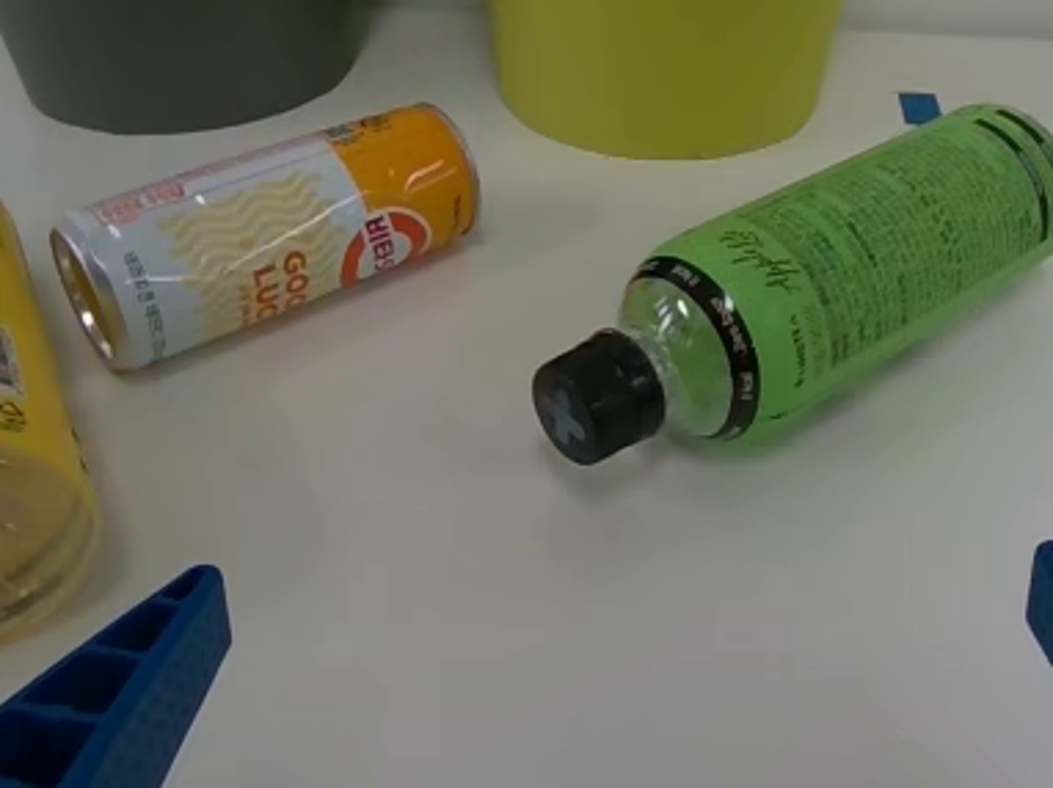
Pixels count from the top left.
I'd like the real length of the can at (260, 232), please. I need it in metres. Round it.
Approximately 0.14 metres.
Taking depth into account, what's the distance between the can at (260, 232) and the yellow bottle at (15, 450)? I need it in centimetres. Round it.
Somewhere around 12 centimetres.
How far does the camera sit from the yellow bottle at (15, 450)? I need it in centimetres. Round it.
24 centimetres or so.
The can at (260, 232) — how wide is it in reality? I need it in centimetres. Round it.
Looks like 5 centimetres.
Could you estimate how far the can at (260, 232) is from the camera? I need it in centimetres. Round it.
I'd say 34 centimetres.
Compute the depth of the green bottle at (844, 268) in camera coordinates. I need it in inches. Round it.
Its depth is about 12 inches.
